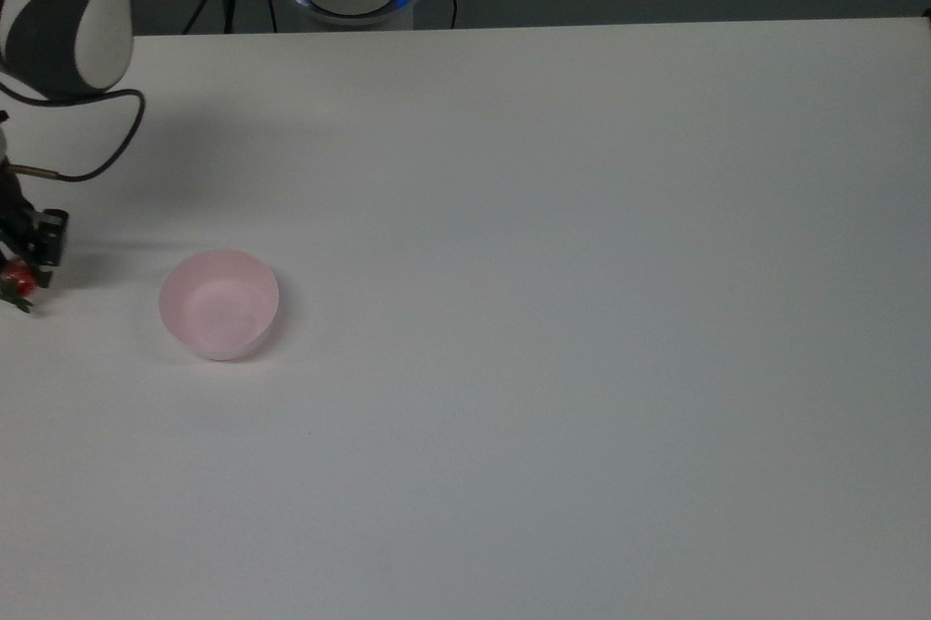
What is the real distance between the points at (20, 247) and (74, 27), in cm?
26.5
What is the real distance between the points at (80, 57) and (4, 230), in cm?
23.1
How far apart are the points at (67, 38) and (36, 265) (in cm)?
28.9
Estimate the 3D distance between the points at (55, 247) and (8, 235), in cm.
4.1
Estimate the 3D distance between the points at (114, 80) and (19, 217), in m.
0.190
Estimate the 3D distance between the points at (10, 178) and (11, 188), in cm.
0.9
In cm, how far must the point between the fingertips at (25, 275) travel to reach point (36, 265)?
5.1
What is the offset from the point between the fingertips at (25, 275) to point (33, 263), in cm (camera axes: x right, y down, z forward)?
2.7, -0.8, -4.3
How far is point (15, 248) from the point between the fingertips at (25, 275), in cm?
7.7
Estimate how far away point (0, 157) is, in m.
0.745
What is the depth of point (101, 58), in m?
0.670
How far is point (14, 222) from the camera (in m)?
0.814
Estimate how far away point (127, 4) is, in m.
0.684
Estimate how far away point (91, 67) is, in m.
0.669
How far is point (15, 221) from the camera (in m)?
0.812
